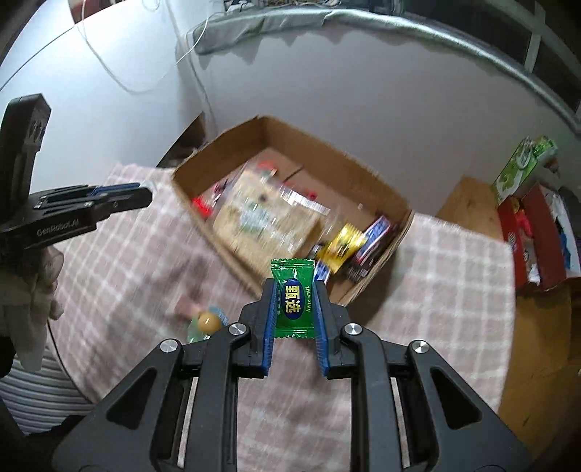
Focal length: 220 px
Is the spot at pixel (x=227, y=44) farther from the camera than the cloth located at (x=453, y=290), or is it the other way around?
In this photo, of the spot at pixel (x=227, y=44) and the cloth located at (x=453, y=290), the more distant one is the spot at pixel (x=227, y=44).
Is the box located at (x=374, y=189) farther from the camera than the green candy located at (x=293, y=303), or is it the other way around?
In this photo, of the box located at (x=374, y=189) and the green candy located at (x=293, y=303), the more distant one is the box.
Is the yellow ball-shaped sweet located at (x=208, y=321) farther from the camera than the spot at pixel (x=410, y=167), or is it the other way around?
In this photo, of the yellow ball-shaped sweet located at (x=208, y=321) and the spot at pixel (x=410, y=167), the more distant one is the spot at pixel (x=410, y=167).
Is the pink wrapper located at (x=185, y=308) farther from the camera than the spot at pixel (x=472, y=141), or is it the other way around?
In this photo, of the pink wrapper located at (x=185, y=308) and the spot at pixel (x=472, y=141), the more distant one is the spot at pixel (x=472, y=141).
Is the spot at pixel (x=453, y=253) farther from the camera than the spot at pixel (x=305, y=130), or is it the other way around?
In this photo, of the spot at pixel (x=453, y=253) and the spot at pixel (x=305, y=130), the more distant one is the spot at pixel (x=305, y=130).
